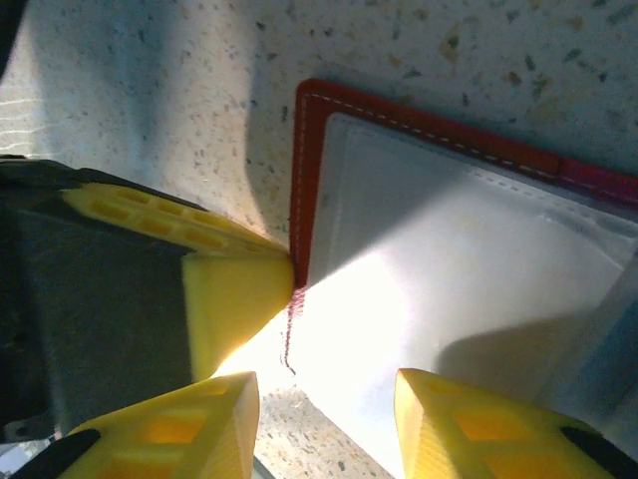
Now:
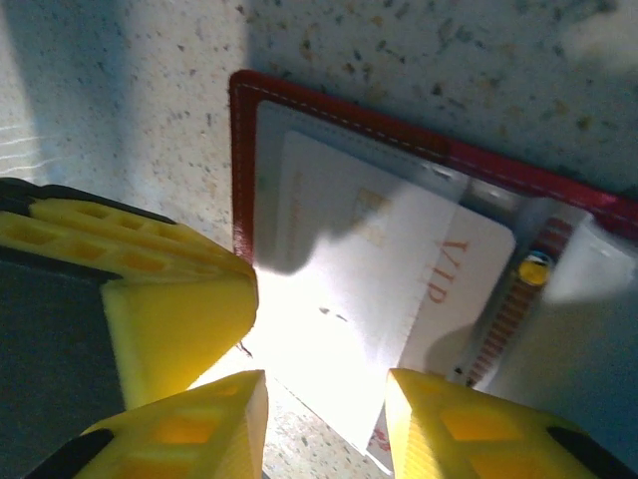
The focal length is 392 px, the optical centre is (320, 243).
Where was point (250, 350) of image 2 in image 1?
[294, 369]
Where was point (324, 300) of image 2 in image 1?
moved
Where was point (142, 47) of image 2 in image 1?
[203, 19]
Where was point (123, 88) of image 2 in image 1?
[168, 64]
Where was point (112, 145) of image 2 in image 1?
[142, 126]
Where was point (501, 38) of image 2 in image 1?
out of view
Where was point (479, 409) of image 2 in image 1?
on the gripper
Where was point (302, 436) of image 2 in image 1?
[340, 461]
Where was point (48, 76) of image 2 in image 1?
[67, 39]
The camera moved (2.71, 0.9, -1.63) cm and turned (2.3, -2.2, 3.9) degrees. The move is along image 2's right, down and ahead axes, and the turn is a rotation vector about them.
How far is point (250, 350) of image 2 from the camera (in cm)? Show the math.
Same point in image 1: (294, 369)
Lens distortion: small
Corrected for the turn = (294, 369) rotated by (-2.3, 2.2, -3.9) degrees = (318, 387)
Disparity in x = 318 - 250 = 68 px
Pixels from centre = 318 - 320 = -2 px
Depth = (focal length * move right - pixels from centre * move ahead) / disparity = (392 * 2.71 - (-2) * (-1.63)) / 68 = (1062.32 - 3.26) / 68 = 1059.06 / 68 = 15.6 cm
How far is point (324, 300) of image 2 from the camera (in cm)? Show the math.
Same point in image 1: it moved, so can't triangulate
Depth ≈ 10.5 cm
